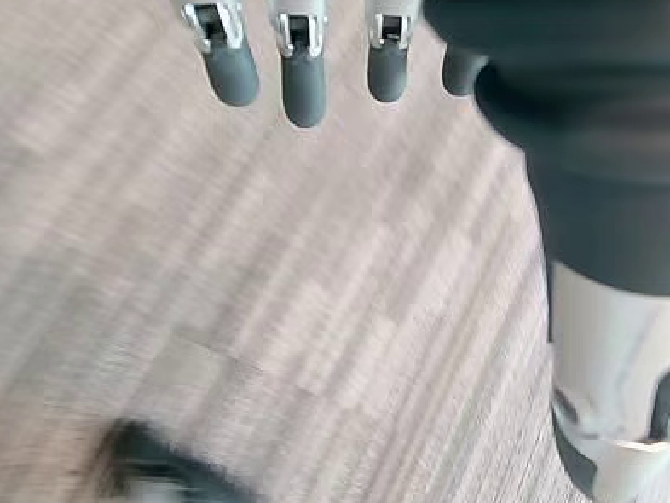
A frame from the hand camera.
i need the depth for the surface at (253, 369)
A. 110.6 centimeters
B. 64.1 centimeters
B.
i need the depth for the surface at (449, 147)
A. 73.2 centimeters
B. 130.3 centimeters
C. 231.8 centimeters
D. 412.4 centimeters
A.
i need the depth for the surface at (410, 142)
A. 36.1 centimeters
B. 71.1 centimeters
B.
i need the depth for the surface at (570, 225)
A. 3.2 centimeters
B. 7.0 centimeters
B.
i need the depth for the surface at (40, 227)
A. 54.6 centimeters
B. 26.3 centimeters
A.
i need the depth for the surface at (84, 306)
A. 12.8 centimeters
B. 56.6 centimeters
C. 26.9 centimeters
B.
